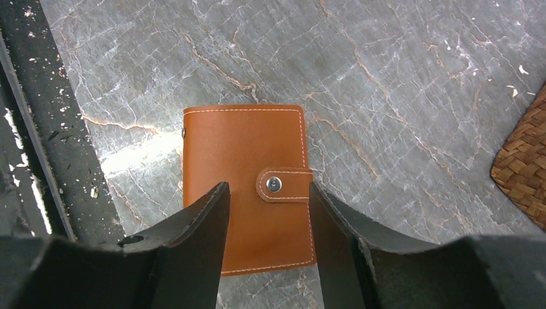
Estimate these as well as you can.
How far does the hand need to go straight ahead to be even with the woven basket located at (518, 170)? Reply in plain English.
In the gripper's forward direction, the gap from the tips to the woven basket located at (518, 170) measures 0.040 m.
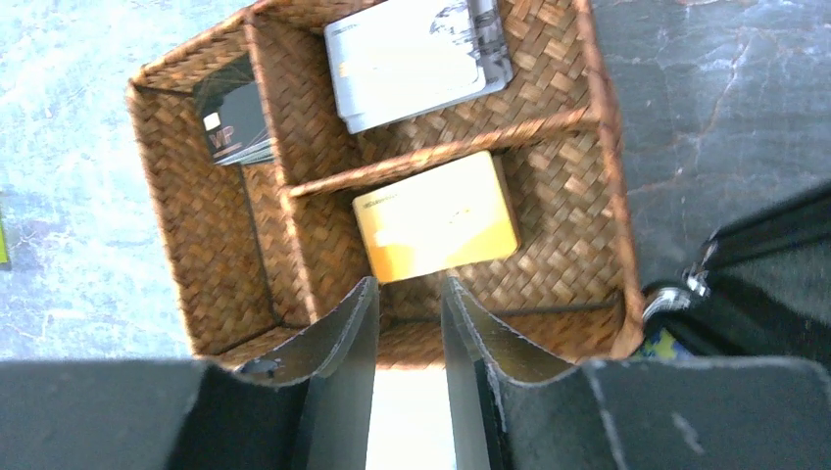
How far does the hand need to go straight ahead to be even with the basket located at (267, 255)? Reply in plain English.
In the gripper's forward direction, the gap from the tips to the basket located at (267, 255) measures 0.115 m.
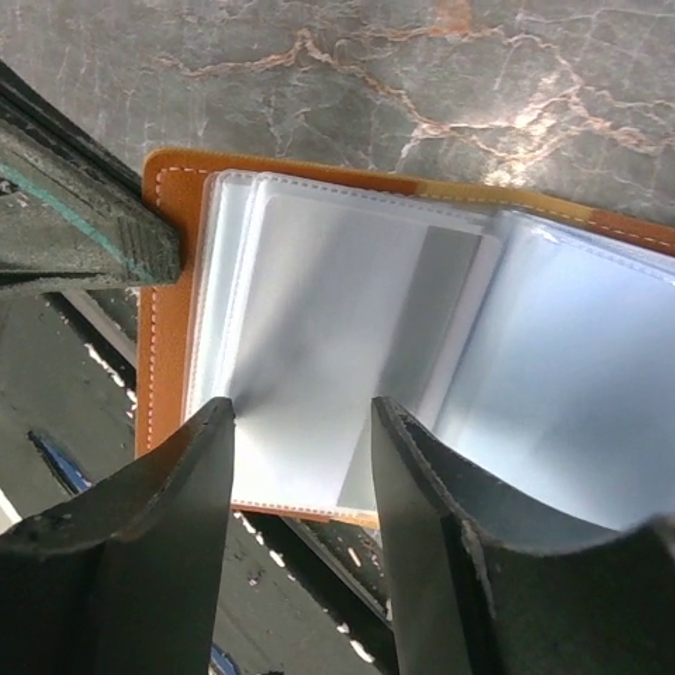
How far does the hand need to go straight ahead to be even with the leather cover located at (176, 172)? Reply in plain English.
In the gripper's forward direction, the gap from the tips to the leather cover located at (176, 172) measures 0.024 m.
